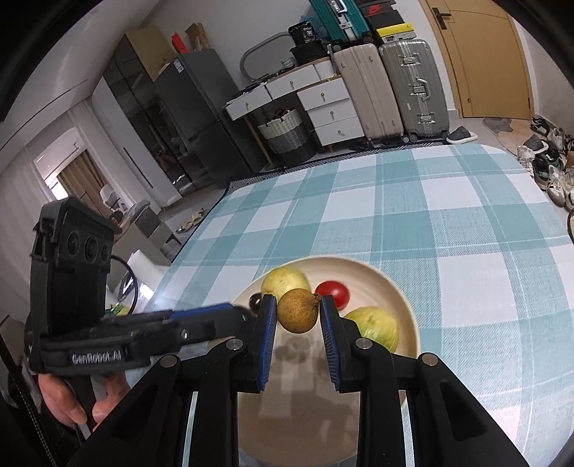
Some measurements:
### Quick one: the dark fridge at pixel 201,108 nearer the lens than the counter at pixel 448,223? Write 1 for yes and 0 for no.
0

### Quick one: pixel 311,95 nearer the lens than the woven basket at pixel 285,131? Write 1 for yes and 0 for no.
1

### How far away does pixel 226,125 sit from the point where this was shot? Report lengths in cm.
164.9 centimetres.

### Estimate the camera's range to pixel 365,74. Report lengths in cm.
104.2 centimetres.

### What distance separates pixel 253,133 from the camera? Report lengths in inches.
69.8 inches.

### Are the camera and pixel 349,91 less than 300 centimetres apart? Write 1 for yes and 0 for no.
1

